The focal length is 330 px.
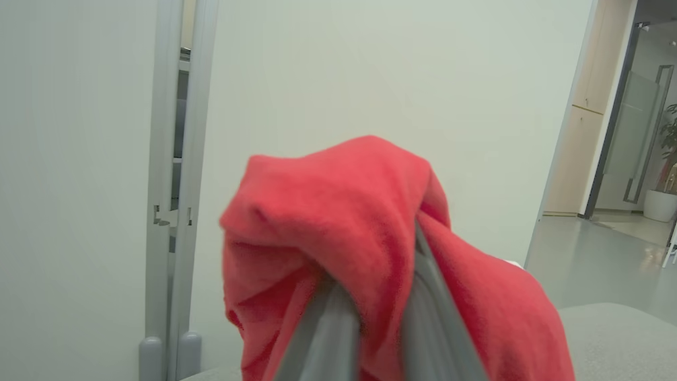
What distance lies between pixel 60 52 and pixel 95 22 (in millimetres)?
69

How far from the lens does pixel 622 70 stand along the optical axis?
331.1cm

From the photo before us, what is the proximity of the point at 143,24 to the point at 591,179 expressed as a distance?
14.679ft

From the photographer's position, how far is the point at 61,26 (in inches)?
19.98

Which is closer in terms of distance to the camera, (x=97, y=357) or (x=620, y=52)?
(x=97, y=357)

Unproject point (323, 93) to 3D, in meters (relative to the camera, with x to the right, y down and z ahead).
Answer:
(-0.030, -0.196, 0.670)

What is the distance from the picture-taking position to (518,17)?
0.78 m

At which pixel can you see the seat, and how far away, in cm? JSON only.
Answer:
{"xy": [645, 366], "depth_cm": 54.1}

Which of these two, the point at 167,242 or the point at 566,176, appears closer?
the point at 167,242

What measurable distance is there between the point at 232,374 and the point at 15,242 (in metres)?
0.42

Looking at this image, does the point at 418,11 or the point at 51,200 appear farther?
the point at 418,11

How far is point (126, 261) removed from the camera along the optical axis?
629 mm

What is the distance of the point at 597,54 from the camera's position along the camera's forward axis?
10.403ft

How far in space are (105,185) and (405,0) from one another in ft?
2.20

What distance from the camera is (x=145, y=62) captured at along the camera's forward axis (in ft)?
1.83

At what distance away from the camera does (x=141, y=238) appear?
629 mm

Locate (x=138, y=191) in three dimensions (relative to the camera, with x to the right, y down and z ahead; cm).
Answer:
(-34.8, 0.1, 60.7)

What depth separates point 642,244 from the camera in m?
2.85
